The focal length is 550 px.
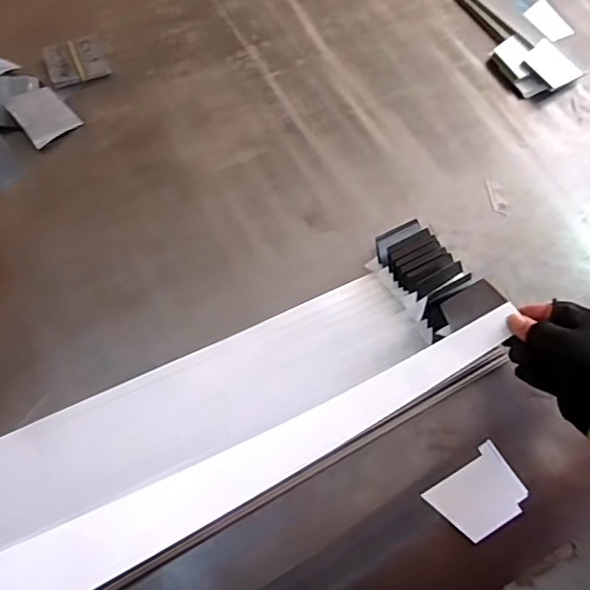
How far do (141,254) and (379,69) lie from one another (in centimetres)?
39.6

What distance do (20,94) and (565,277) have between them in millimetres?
680

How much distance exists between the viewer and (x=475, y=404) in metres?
0.576

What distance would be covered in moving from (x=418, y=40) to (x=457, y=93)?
0.101 metres

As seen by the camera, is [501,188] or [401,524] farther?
[501,188]

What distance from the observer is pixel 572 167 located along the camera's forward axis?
0.677 m

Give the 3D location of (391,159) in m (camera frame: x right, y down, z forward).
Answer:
(0.118, -0.166, 0.671)

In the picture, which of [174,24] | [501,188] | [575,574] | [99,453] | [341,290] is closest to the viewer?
[99,453]

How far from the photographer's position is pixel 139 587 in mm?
484

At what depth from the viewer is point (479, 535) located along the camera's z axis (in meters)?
0.513

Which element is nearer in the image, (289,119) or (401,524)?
(401,524)

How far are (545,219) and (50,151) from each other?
0.596 metres

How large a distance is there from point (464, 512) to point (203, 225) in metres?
0.400

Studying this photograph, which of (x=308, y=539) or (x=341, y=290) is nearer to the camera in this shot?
(x=308, y=539)

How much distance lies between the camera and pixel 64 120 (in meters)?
0.668

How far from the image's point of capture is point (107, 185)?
2.139ft

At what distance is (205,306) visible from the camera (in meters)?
0.583

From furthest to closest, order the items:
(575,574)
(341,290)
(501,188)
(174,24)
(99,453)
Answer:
(575,574) > (174,24) > (501,188) > (341,290) > (99,453)

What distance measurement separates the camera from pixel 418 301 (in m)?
0.571

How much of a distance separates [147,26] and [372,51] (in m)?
0.301

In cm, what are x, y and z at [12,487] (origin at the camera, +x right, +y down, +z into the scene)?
(-25.1, 17.1, 48.8)

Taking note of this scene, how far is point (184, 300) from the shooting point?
584mm

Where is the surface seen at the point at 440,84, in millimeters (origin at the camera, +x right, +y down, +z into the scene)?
(191, -277, 721)
